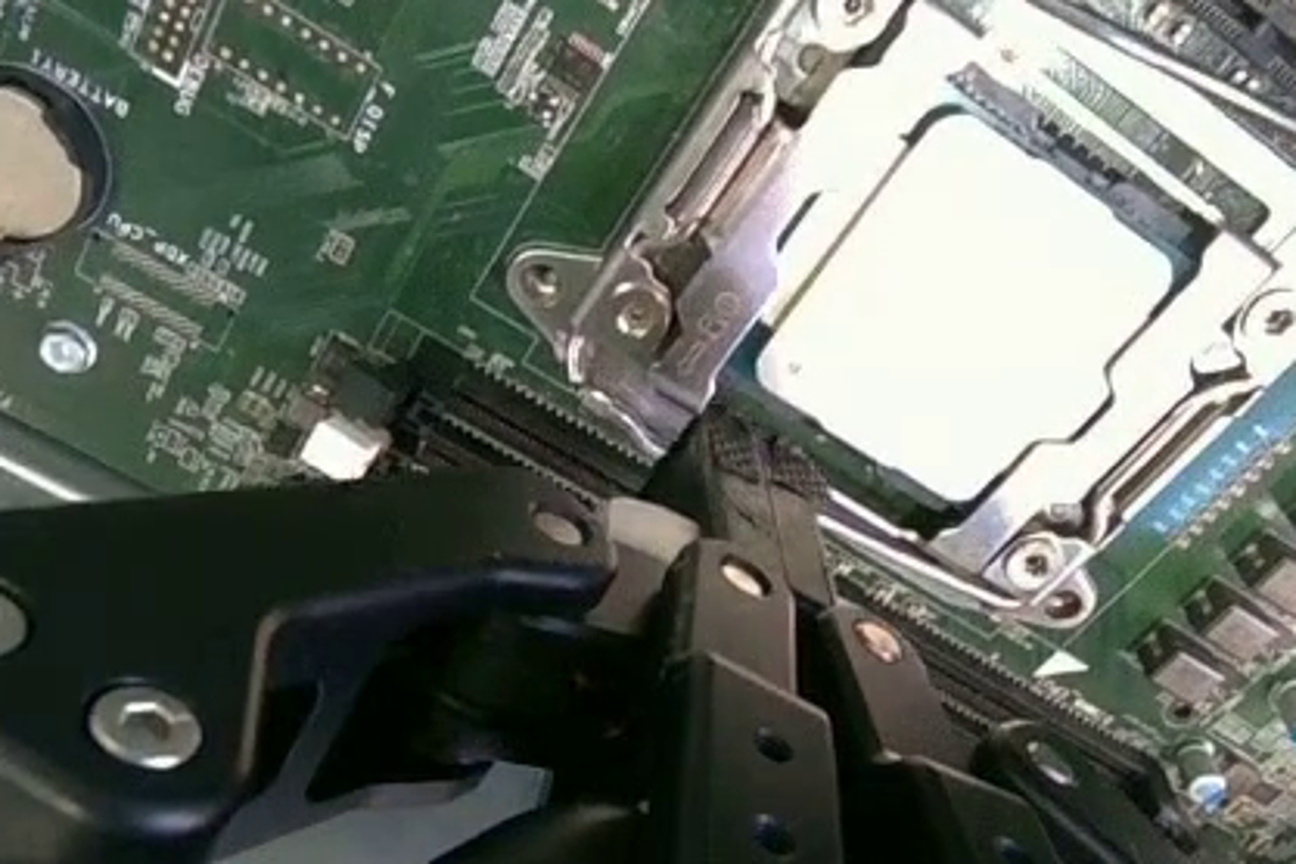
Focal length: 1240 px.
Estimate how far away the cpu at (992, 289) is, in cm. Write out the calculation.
Real size ≈ 4.3 cm
Edges: (872, 458), (1071, 179)
Apparent size = √((1071 - 872)² + (458 - 179)²) = 343 px
Depth = focal length · real size / apparent size = 1240 · 4.3 / 343 = 15.5 cm
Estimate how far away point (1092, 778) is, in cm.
11.8
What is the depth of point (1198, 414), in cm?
16.9
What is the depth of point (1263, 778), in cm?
20.8
